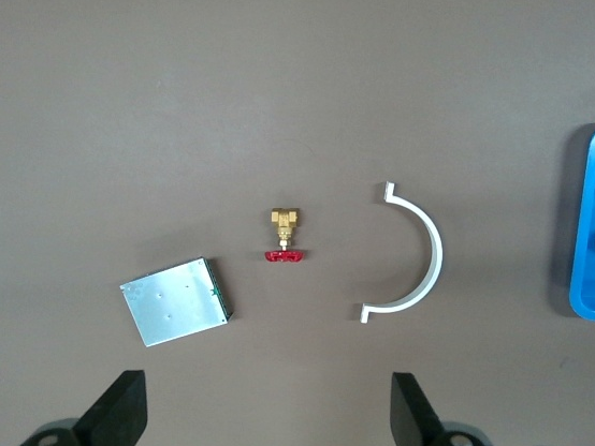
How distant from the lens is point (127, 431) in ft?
0.434

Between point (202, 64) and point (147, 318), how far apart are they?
1.186ft

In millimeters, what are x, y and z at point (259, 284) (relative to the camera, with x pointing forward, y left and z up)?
(606, 56, -91)

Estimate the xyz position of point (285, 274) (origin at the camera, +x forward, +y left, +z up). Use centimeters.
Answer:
(60.1, 1.8, -7.6)

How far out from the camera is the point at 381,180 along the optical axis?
57.4 cm

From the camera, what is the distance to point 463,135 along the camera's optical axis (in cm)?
55.9

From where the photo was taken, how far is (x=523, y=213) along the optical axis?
1.862ft

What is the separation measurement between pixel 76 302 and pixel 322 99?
475 mm

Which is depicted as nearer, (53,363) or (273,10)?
(273,10)

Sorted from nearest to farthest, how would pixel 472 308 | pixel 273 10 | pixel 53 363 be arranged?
1. pixel 273 10
2. pixel 472 308
3. pixel 53 363

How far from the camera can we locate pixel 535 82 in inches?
21.40

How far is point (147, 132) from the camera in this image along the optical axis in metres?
0.584

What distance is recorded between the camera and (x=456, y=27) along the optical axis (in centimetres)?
54.1

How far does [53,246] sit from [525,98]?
69.6cm

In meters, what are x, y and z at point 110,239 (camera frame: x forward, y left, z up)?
(0.610, 0.277, -0.025)

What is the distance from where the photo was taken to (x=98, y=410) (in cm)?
11.8

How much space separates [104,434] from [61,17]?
62.6 centimetres

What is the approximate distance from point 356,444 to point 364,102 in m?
0.510

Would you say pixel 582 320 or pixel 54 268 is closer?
pixel 582 320

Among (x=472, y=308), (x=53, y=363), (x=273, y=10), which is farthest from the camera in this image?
(x=53, y=363)

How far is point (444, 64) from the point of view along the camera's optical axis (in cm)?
54.8

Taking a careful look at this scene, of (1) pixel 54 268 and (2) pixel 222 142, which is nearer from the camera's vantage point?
(2) pixel 222 142

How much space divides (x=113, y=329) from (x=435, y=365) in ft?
1.605
